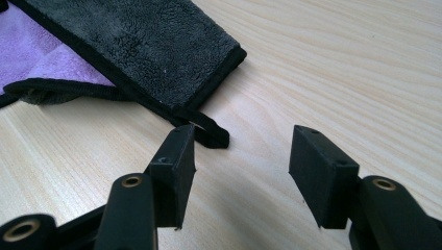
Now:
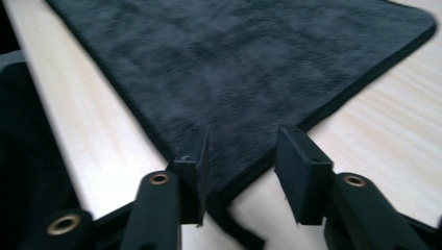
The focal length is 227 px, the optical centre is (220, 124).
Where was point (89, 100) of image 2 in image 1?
out of view
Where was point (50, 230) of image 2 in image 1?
on the gripper
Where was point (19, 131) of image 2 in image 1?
out of view
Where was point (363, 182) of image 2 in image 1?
on the gripper
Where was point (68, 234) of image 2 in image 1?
on the gripper
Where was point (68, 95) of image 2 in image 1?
out of view
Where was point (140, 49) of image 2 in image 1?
out of view
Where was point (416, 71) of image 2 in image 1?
hidden
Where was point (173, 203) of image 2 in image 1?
on the gripper
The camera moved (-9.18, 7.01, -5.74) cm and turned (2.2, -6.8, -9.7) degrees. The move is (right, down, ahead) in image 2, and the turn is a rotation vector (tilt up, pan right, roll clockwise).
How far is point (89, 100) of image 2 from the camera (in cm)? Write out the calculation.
Match in image 1: out of view, so can't triangulate
Depth by eye: about 19.1 cm
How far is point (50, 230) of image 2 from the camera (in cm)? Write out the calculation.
Match in image 1: it moves with the camera, so can't triangulate
Depth by eye: about 5.2 cm
